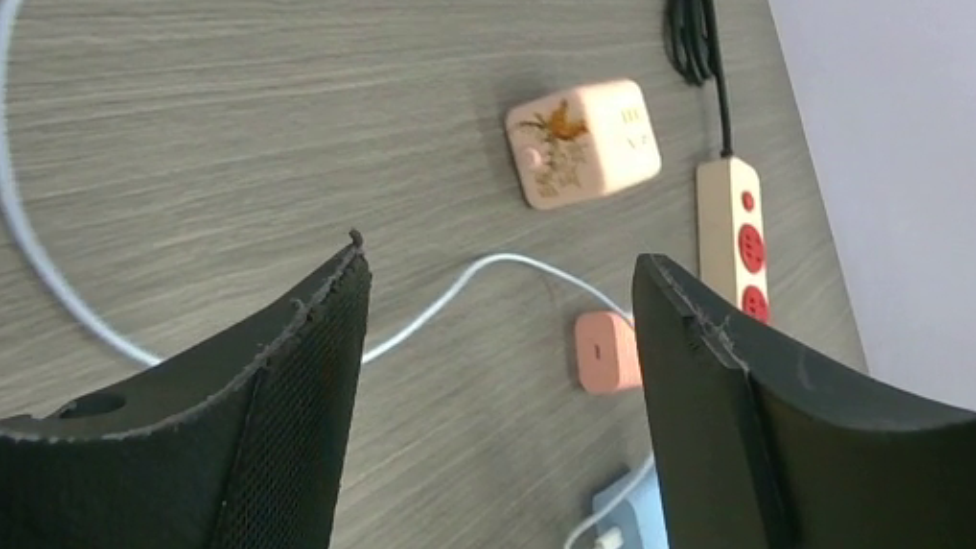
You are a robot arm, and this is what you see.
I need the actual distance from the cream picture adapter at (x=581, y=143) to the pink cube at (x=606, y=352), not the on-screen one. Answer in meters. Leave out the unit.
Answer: 0.115
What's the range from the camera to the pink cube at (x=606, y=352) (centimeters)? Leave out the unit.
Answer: 40.4
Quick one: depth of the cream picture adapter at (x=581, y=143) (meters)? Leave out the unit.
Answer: 0.379
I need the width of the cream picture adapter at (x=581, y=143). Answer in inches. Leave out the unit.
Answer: 3.0
